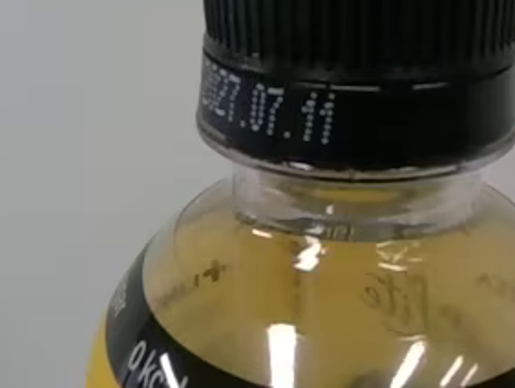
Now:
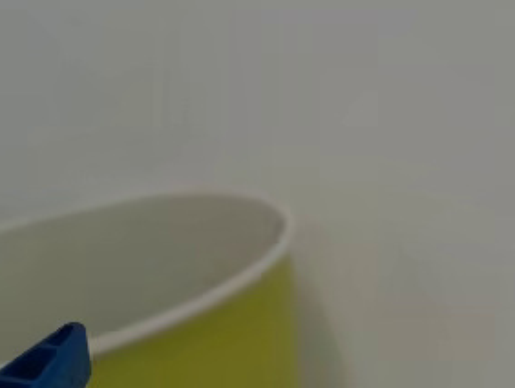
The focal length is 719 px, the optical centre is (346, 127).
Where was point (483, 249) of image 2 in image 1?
out of view
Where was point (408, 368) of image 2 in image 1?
out of view
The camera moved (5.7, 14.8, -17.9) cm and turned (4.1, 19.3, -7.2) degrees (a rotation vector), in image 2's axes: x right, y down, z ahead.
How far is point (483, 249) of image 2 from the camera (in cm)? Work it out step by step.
In image 1: out of view, so can't triangulate
Estimated depth ≈ 41.0 cm
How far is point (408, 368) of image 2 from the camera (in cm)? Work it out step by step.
In image 1: out of view, so can't triangulate
Estimated depth ≈ 42.7 cm
